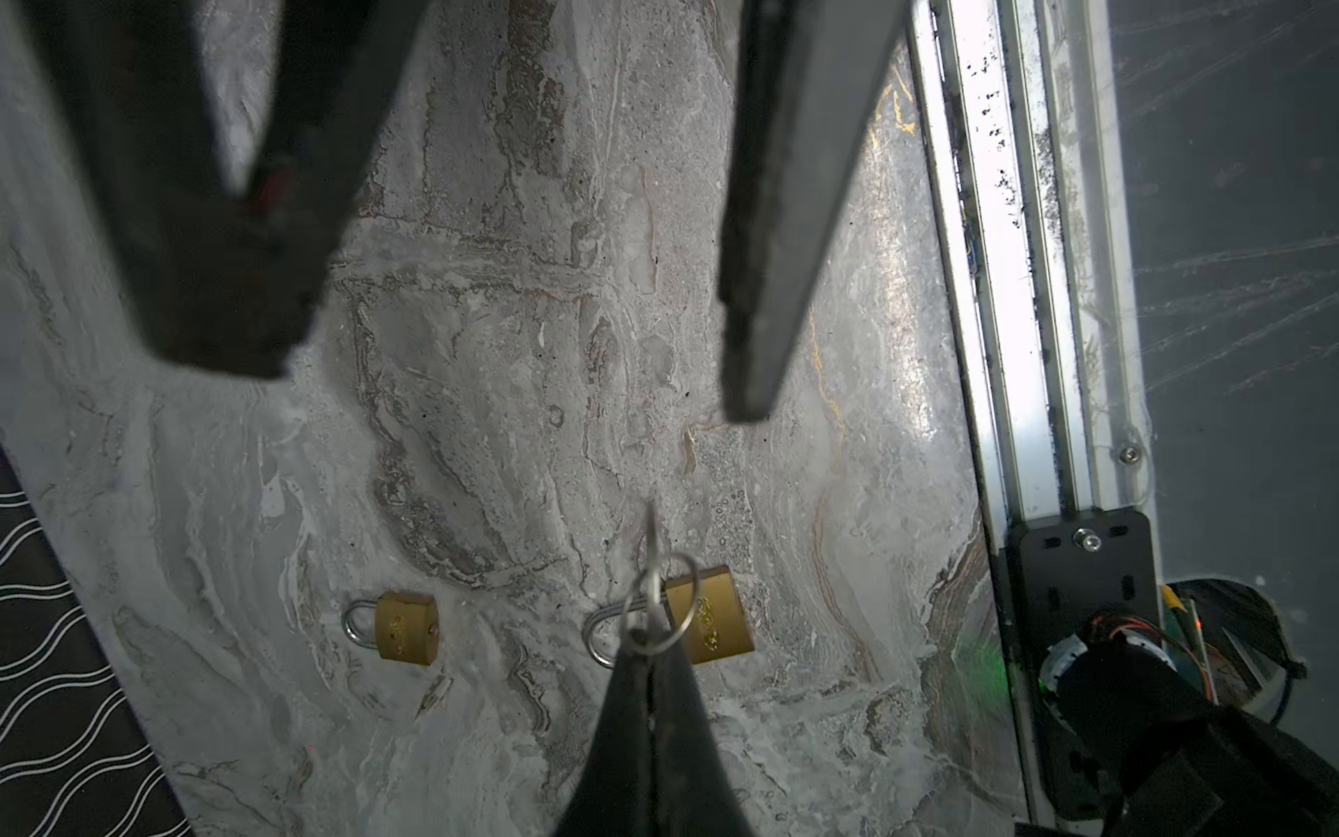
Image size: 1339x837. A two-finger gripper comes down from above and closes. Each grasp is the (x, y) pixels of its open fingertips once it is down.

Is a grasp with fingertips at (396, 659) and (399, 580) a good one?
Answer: Yes

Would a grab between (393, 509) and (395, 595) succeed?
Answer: No

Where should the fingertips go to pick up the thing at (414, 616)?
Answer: [[375, 663], [411, 573]]

